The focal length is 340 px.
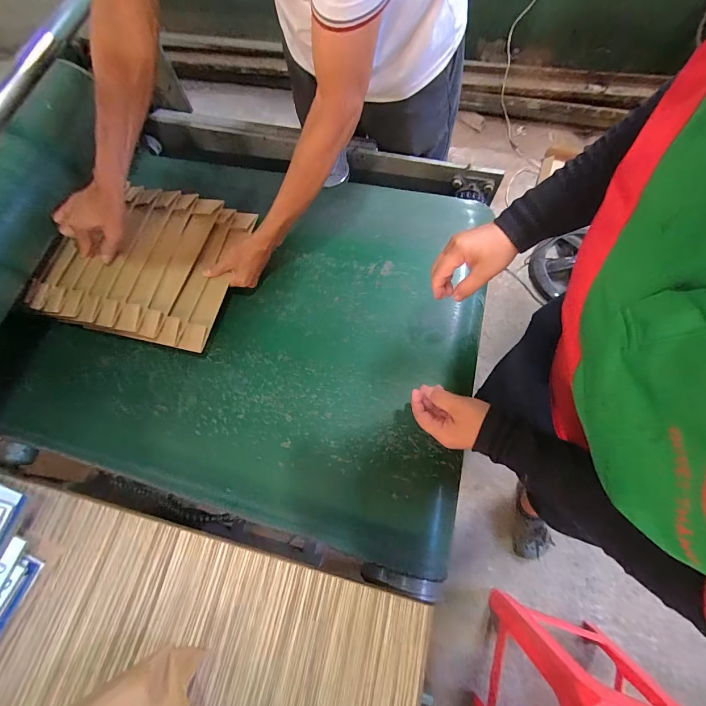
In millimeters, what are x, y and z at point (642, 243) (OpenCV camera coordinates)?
(185, -70, 214)

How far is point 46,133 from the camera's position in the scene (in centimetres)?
57.9

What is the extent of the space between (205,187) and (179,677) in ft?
2.832

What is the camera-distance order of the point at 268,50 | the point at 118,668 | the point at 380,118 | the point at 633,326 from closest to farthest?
the point at 633,326 → the point at 118,668 → the point at 380,118 → the point at 268,50

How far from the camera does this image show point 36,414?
634 millimetres

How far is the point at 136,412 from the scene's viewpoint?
616 millimetres

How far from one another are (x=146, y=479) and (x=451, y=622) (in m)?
1.077

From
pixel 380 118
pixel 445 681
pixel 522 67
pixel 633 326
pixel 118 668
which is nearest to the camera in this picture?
pixel 633 326

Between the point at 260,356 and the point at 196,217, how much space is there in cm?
31.3

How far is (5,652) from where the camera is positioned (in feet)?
1.494

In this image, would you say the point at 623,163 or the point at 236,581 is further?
the point at 236,581

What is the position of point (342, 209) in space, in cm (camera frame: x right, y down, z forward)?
(-2.4, -30.4, 70.6)

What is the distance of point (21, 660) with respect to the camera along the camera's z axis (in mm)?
455

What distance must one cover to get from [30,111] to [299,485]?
77.7cm

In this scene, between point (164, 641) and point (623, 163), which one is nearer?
point (623, 163)

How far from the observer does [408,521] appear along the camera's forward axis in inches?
20.71

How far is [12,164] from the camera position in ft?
1.788

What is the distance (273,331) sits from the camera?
652 mm

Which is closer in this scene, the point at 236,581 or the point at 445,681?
the point at 236,581

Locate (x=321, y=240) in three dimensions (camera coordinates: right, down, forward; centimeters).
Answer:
(-6.6, -23.7, 69.9)

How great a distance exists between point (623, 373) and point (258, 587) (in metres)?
0.505

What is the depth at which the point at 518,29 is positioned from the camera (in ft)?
5.347

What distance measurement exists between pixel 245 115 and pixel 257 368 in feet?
6.453
